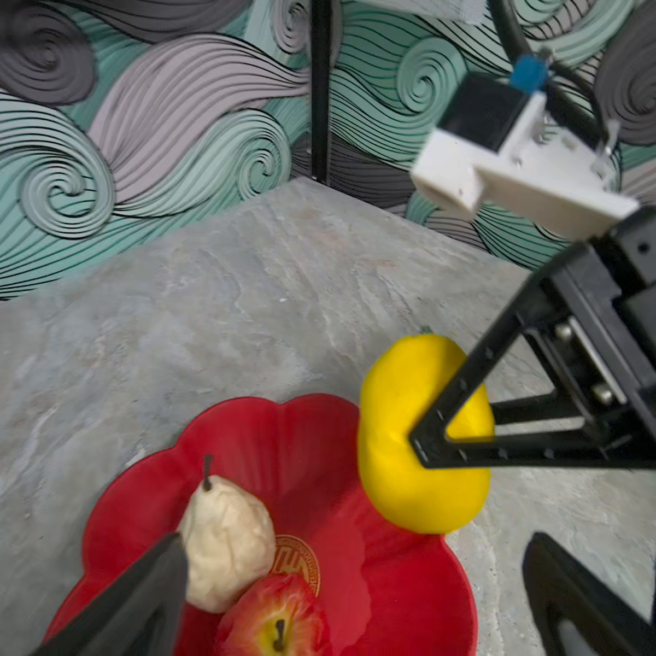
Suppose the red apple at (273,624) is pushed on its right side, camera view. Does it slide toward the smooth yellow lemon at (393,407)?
no
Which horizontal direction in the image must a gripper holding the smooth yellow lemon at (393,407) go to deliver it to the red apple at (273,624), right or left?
left
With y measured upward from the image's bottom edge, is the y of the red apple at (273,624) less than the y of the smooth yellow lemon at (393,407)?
yes
